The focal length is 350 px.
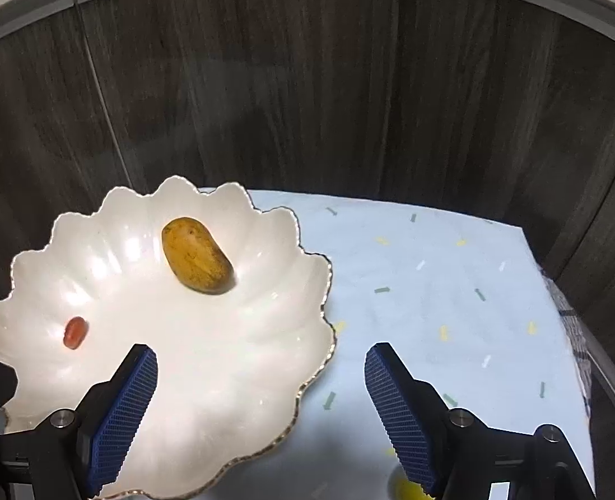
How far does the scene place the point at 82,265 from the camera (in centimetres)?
28.3

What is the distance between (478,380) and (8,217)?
1.936ft

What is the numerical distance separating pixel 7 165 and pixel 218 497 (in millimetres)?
446

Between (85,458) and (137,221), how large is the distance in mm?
291

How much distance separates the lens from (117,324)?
0.887ft

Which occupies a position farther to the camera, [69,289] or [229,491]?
[69,289]

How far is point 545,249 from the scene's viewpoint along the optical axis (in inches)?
14.50

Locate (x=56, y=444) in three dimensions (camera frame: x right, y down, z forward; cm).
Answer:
(-5.6, 4.5, 5.4)

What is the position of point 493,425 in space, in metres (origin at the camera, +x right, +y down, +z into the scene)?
(0.153, 0.135, 0.220)

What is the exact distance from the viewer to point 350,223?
0.371 metres

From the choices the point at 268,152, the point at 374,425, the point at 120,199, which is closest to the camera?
the point at 374,425

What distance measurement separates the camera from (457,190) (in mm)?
492

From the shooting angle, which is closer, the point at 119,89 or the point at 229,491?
the point at 229,491

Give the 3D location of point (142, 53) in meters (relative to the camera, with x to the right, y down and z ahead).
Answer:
(-0.185, -0.234, 0.324)

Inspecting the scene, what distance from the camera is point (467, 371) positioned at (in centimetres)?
25.5

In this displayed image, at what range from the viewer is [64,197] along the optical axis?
38.5 centimetres

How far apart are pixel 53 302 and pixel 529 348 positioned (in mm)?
444

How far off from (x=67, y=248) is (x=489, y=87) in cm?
51.7

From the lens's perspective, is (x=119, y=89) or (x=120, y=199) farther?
(x=119, y=89)

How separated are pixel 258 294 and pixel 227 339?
4.8cm

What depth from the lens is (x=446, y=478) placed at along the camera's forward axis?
59mm

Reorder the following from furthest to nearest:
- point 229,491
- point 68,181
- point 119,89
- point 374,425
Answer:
point 68,181, point 119,89, point 374,425, point 229,491

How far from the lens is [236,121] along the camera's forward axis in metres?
0.449
